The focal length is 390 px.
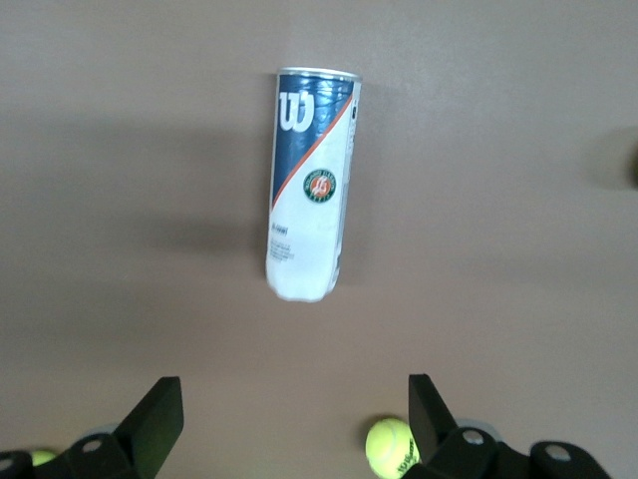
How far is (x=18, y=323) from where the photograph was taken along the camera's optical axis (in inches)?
17.66

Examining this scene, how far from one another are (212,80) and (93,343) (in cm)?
33.8

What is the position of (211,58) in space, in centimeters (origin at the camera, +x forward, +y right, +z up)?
(36.4, -10.4, 17.3)

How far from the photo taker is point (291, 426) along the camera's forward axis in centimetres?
50.9

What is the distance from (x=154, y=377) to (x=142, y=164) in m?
0.264

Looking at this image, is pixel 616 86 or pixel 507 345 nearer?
pixel 616 86

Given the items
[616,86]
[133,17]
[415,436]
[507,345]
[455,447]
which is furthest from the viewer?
[507,345]

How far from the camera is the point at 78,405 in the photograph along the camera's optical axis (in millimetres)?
489

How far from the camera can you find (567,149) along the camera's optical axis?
0.400 metres

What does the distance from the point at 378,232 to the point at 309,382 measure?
213 millimetres

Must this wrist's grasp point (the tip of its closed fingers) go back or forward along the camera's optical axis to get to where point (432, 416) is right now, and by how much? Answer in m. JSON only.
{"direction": "back", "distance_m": 0.046}

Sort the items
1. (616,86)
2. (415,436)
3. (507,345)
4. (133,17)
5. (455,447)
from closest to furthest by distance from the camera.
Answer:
(455,447)
(415,436)
(133,17)
(616,86)
(507,345)

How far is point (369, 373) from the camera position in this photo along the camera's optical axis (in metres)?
0.485

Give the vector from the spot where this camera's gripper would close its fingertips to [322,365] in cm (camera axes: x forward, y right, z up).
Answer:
(31.5, 1.2, -9.5)

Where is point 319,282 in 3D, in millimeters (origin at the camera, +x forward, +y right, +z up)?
(371, -2, -40)

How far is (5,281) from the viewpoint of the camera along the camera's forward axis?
431 millimetres

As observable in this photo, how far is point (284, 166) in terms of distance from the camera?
1.113ft

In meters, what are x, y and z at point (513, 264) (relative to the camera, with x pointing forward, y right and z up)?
(0.441, 0.221, -0.027)

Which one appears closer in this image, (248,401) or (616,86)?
(616,86)

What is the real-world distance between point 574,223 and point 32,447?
0.733 m

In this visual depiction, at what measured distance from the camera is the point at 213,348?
1.533 ft

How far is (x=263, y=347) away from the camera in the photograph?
1.538 ft

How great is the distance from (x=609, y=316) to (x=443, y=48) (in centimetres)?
37.8

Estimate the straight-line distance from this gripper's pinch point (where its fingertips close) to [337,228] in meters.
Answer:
0.215

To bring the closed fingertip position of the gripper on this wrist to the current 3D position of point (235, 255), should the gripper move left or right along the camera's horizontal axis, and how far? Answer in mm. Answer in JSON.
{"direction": "left", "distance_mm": 84}

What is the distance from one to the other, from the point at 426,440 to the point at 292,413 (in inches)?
16.46

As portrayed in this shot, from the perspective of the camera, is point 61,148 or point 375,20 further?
point 61,148
